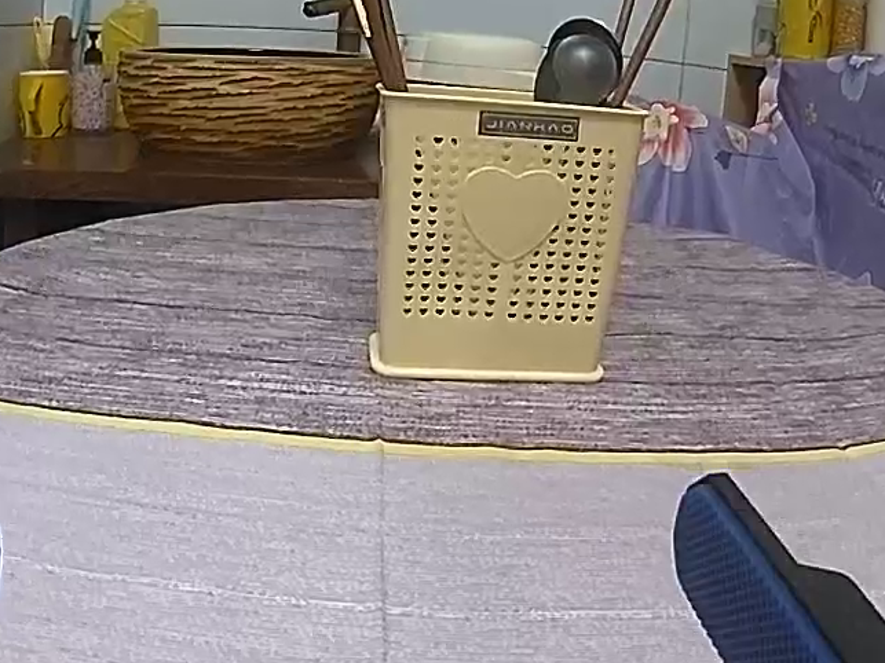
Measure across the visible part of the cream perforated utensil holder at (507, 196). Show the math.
Physical size ≈ 13.2 cm
Edge pixels: (380, 230), (623, 241)
Apparent size = √((623 - 380)² + (241 - 230)²) = 243 px
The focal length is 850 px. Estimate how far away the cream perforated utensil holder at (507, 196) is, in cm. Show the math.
Distance = focal length · physical size / apparent size = 850 · 13.2 / 243 = 46.2 cm
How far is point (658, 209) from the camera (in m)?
1.009
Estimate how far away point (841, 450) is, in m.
0.372
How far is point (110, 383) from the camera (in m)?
0.428
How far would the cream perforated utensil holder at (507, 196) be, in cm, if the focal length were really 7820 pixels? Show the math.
Distance = focal length · physical size / apparent size = 7820 · 13.2 / 243 = 424.8 cm
